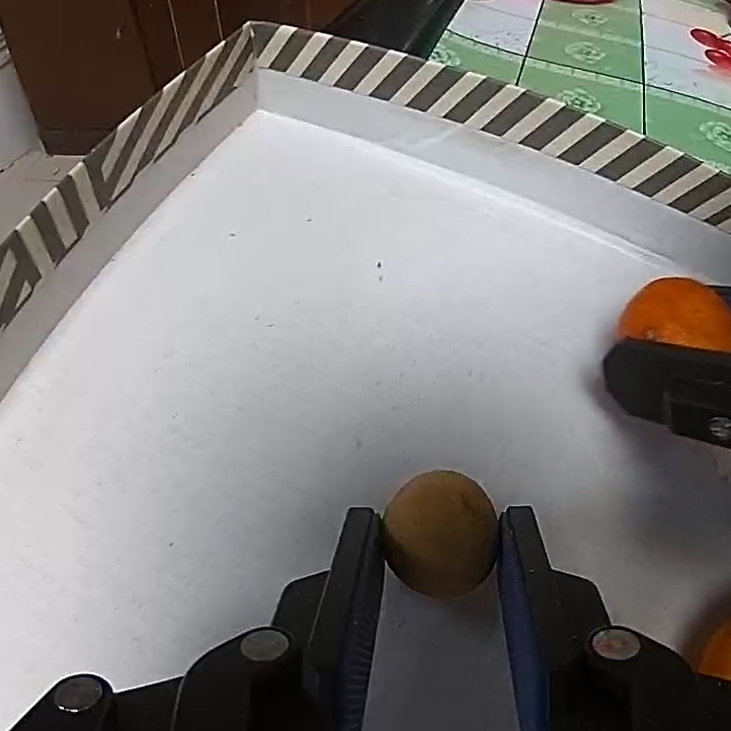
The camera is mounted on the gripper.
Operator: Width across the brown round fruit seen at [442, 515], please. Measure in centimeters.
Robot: 2.1 centimetres.
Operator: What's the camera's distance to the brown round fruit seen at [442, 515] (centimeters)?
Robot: 11.4 centimetres.
